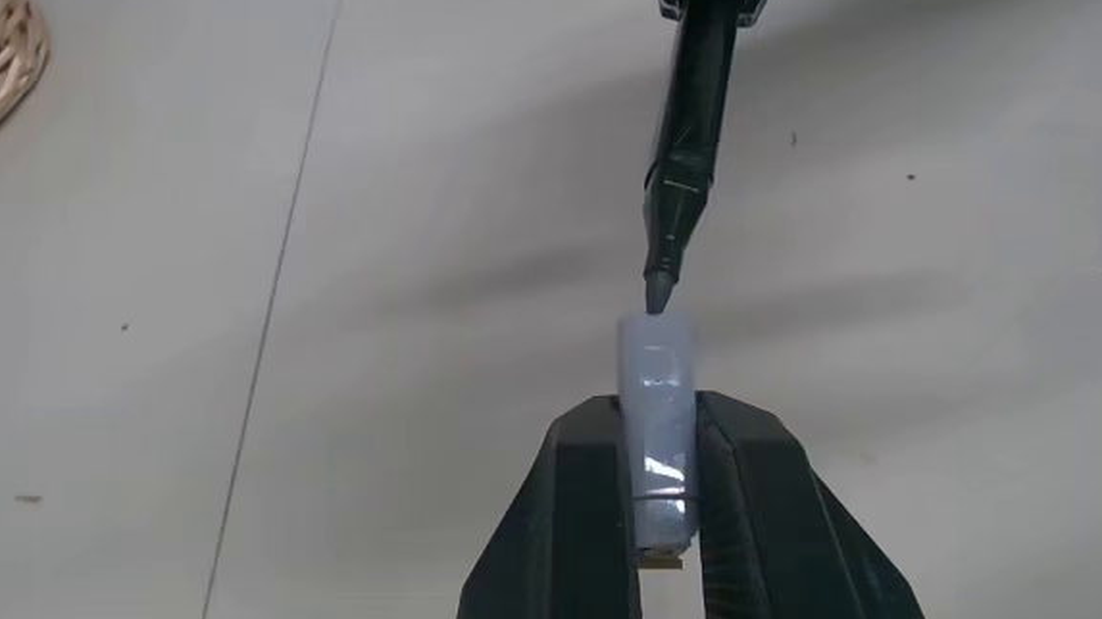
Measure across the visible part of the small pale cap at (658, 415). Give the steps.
Physical size ~ 3.1 cm
Edges: (650, 314), (669, 552)
Size in pixels = sqrt((669 - 650)**2 + (552 - 314)**2) = 239 px
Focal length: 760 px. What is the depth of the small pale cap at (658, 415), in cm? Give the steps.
Depth = focal length * physical size / size in pixels = 760 * 3.1 / 239 = 9.9 cm
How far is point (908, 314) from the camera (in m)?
0.213
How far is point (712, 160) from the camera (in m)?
0.115
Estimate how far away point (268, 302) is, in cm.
29.7
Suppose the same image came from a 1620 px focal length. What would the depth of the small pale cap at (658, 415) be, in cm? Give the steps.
Depth = focal length * physical size / size in pixels = 1620 * 3.1 / 239 = 21.0 cm
